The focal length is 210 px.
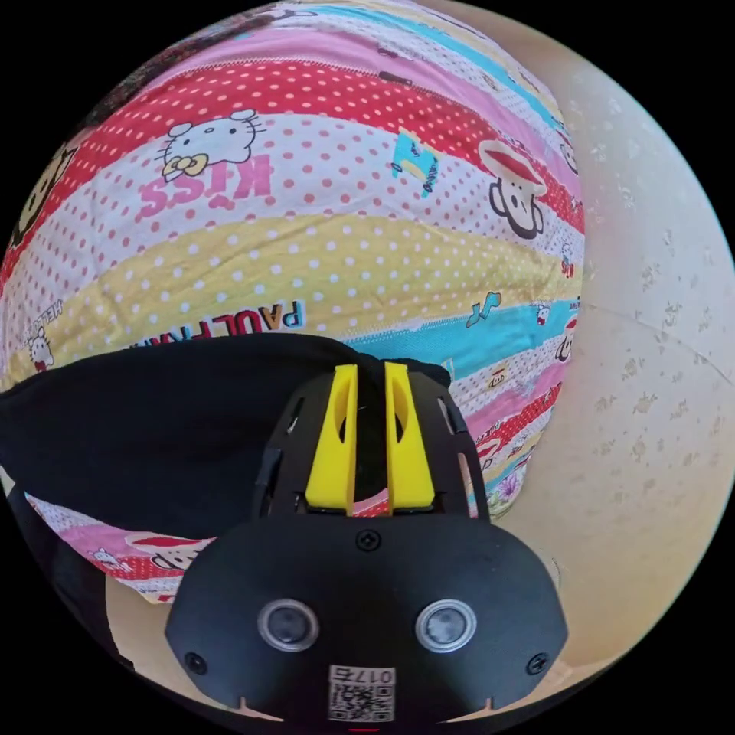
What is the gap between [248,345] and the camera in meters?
0.15

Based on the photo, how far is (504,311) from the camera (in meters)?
0.29

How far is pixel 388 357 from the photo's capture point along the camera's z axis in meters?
0.22

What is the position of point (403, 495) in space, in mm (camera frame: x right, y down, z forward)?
(11, 38, 60)

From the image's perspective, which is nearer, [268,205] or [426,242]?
[268,205]

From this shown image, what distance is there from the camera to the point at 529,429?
0.59 m

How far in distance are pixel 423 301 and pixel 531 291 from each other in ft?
0.88

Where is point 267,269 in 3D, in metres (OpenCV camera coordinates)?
(-0.071, -0.075, 0.133)

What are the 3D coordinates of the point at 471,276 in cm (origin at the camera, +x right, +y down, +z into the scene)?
(12.6, -11.8, 22.5)

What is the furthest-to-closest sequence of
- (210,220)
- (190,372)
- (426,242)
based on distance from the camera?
(426,242) > (190,372) > (210,220)

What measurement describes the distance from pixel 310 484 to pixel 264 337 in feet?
0.40

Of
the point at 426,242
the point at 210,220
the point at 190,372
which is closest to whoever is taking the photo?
the point at 210,220

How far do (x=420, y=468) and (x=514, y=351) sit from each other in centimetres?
40.1

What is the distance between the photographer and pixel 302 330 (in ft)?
0.54

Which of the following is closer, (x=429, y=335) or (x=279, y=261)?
(x=279, y=261)

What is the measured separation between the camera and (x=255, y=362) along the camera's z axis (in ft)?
0.50

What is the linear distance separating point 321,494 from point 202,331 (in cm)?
14.4

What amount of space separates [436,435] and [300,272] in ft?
0.47

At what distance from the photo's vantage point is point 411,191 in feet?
0.50

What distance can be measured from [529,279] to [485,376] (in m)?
0.19

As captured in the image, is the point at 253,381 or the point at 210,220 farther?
the point at 253,381

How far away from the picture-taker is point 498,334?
0.31m

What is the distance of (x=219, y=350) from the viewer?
0.14 meters
